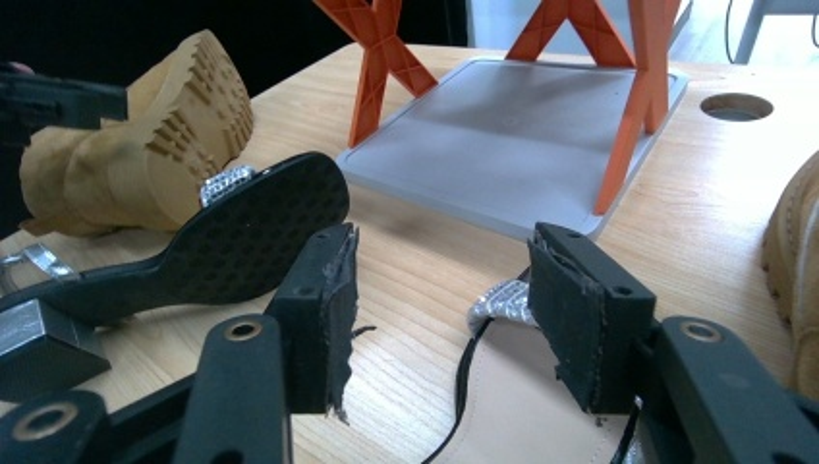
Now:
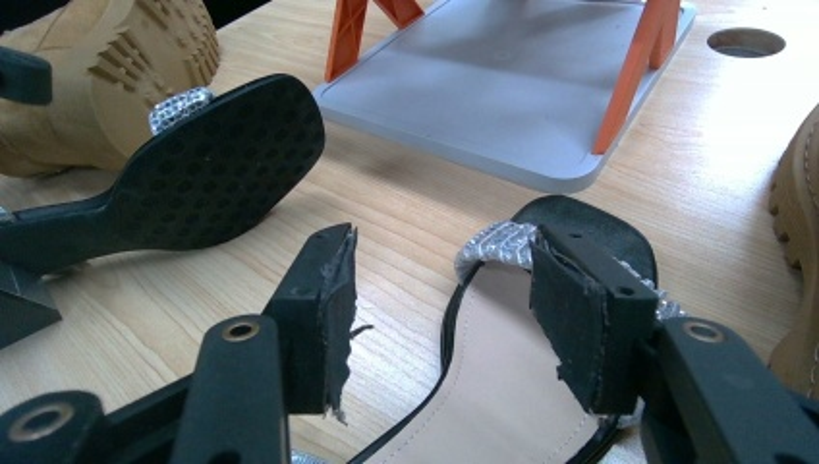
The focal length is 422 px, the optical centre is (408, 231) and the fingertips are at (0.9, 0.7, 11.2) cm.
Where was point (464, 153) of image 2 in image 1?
[475, 214]
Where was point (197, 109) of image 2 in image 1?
[242, 184]
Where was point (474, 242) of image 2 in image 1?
[484, 299]
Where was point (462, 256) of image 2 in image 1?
[473, 312]
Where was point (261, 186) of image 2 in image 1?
[292, 247]
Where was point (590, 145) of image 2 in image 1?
[591, 206]
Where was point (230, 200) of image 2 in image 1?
[265, 259]
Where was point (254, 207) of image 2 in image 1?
[285, 266]
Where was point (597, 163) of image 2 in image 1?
[598, 223]
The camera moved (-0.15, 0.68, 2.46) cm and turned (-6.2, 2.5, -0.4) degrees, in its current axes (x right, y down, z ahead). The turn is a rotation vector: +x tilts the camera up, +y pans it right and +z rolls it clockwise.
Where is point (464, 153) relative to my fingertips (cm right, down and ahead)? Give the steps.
Match in image 1: (475, 214)
Lens distortion: small
With the camera's turn undone = (475, 214) rotated by (6.2, -2.5, 0.4) degrees = (457, 169)
Parallax in y = 169 − 153 = 16 px
Pixels from centre = 169 − 231 = -62 px
Depth = (focal length × move down − pixels from centre × move ahead) ÷ parallax = (422 × 0.68 − (-62) × 2.46) ÷ 16 = (286.96 − (-152.52)) ÷ 16 = 439.48 ÷ 16 = 27.5 cm
Right of the camera = (x − centre x) × depth ÷ focal length = (464 − 408) × 27.5 ÷ 422 = 3.6 cm
Down from the camera = (y − centre y) × depth ÷ focal length = (153 − 231) × 27.5 ÷ 422 = -5.1 cm
From the fingertips = (right, down, depth) − fingertips = (3.6, -5.1, 27.5) − (0.9, 0.7, 11.2) = (2.7, -5.8, 16.3) cm
Between the fingers? no
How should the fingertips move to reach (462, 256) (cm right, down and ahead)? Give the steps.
Match in image 1: (473, 312)
Lens distortion: small
With the camera's turn undone = (473, 312) rotated by (6.2, -2.5, 0.4) degrees = (453, 265)
Parallax in x = 453 − 462 = -9 px, too small to triangulate
Estimated depth ≈ 19.6 cm
Right of the camera = (x − centre x) × depth ÷ focal length = (462 − 408) × 19.6 ÷ 422 = 2.5 cm
Down from the camera = (y − centre y) × depth ÷ focal length = (256 − 231) × 19.6 ÷ 422 = 1.2 cm
From the fingertips = (right, down, depth) − fingertips = (2.5, 1.2, 19.6) − (0.9, 0.7, 11.2) = (1.6, 0.5, 8.4) cm
Between the fingers? no
